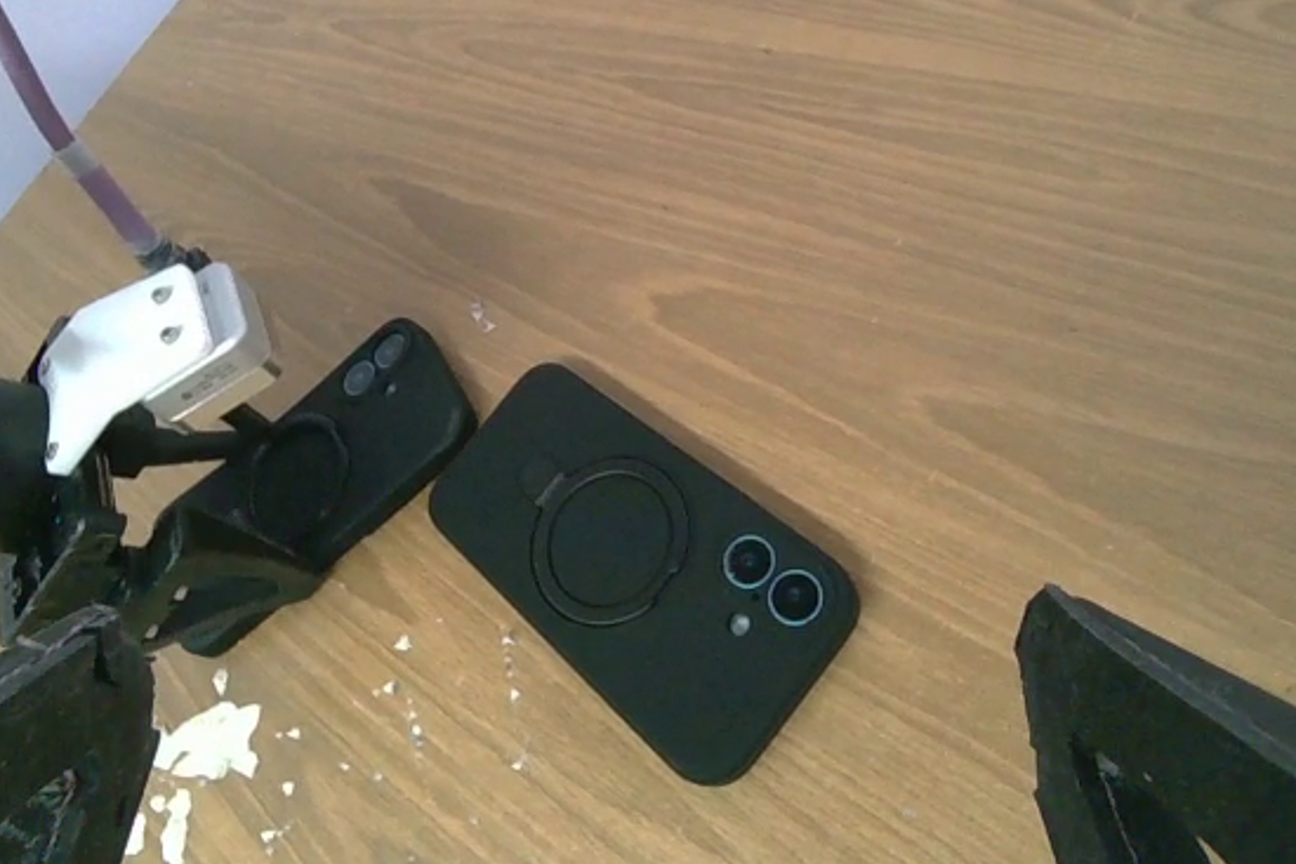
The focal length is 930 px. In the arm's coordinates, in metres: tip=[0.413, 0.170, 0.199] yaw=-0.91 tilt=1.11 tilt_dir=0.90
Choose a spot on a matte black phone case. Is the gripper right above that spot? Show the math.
Matte black phone case: pixel (705, 690)
Where the gripper would land: (901, 832)
Error right in the image ≈ -0.046 m
Error up in the image ≈ 0.038 m
Image right, in the arm's axes = (cos(yaw), sin(yaw)) = (cos(-0.91), sin(-0.91)) = (0.614, -0.790)
Image up, in the arm's axes = (-sin(yaw), cos(yaw)) = (0.790, 0.614)
Move = error right * image right + error up * image up = -0.046 * (0.614, -0.790) + 0.038 * (0.790, 0.614) = (0.002, 0.060) m
Target = tip + move = (0.413, 0.170) + (0.002, 0.060) = (0.415, 0.230) m
Length of the move = sqrt(0.002^2 + 0.060^2) = 0.060 m
Lined up (within 0.02 m)? 0.060 >= 0.02, so no
